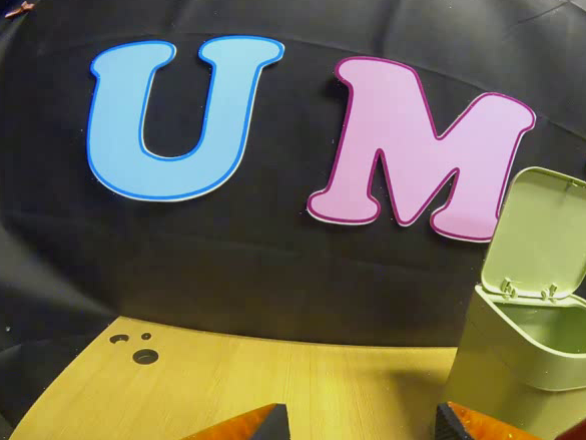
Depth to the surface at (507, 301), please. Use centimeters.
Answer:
34.2 centimeters
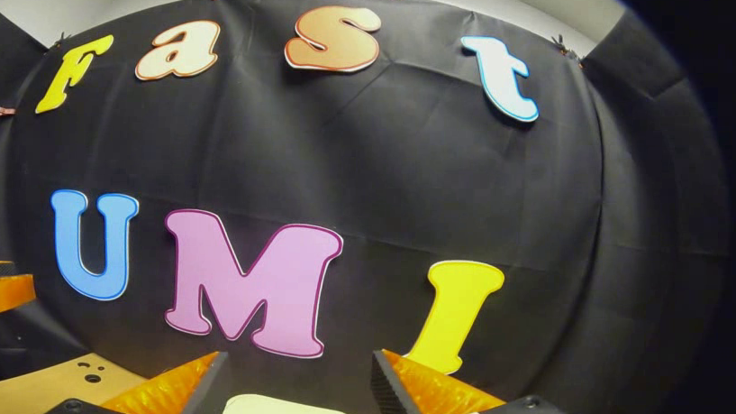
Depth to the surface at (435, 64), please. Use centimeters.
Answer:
55.4 centimeters
